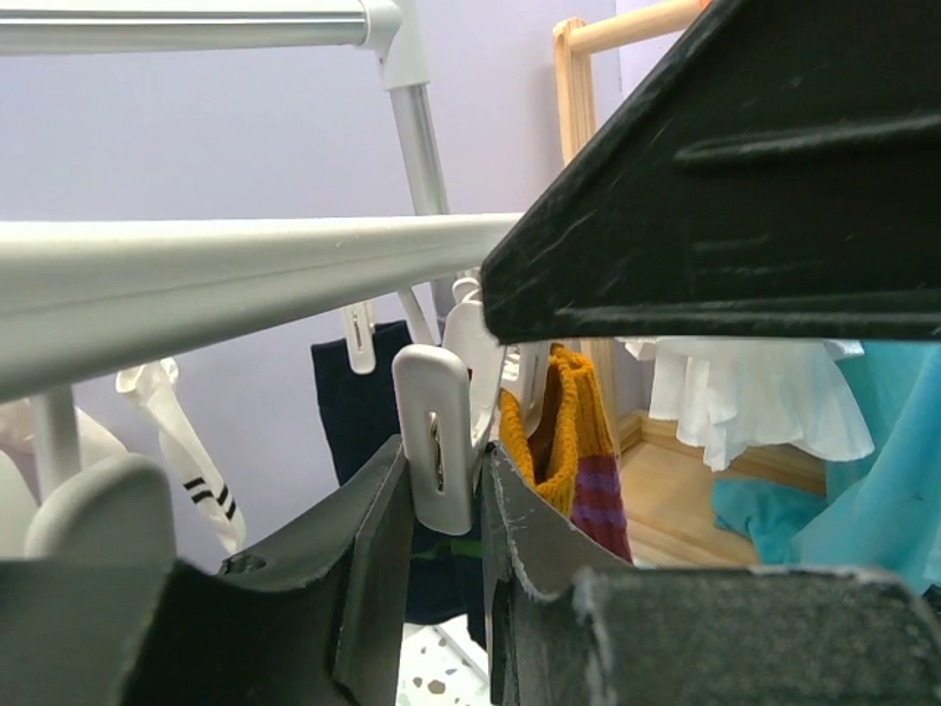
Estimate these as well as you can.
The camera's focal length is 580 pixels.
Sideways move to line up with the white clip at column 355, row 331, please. 0.065 meters to the left
